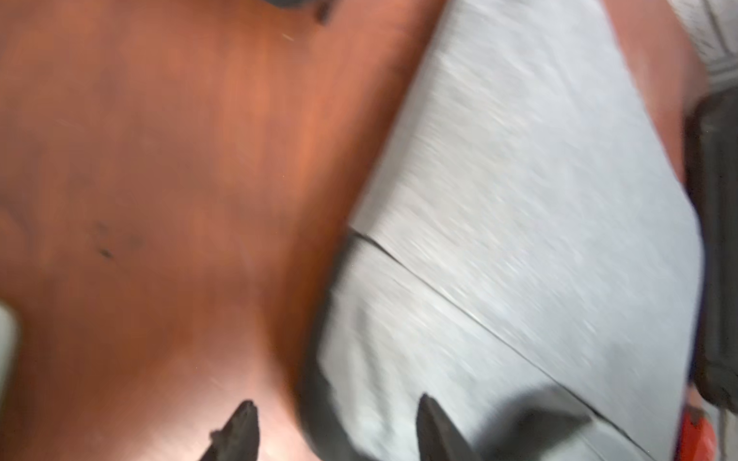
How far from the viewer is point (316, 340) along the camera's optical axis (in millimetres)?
123

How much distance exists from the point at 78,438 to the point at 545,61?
0.825ft

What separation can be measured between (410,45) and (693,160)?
0.48m

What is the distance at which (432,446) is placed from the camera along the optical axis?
3.19 inches

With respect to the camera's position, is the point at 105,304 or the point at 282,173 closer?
the point at 105,304

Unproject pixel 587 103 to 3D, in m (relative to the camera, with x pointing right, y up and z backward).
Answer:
(0.132, 0.073, -0.208)

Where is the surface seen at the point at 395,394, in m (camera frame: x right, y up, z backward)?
(0.010, -0.062, -0.135)

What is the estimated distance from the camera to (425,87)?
0.14 meters

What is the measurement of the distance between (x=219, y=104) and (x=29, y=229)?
0.07 meters

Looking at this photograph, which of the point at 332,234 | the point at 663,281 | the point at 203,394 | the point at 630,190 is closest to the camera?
the point at 203,394

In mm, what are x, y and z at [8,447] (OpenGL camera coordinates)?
(-101, -57, -84)

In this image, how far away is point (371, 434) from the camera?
0.430 feet

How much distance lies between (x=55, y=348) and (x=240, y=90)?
0.10 meters

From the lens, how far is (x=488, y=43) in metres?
0.16

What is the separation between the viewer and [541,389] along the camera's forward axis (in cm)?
18.3

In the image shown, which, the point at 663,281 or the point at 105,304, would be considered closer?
the point at 105,304

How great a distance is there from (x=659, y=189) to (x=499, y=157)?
203 mm

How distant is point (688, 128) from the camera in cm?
46.0

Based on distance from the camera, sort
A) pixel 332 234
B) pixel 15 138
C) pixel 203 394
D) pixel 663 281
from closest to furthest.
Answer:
pixel 15 138 < pixel 203 394 < pixel 332 234 < pixel 663 281

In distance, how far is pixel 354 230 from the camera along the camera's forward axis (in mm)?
129

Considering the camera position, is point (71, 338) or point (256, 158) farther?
point (256, 158)

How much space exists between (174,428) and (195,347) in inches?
1.01

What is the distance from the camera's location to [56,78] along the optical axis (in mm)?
90
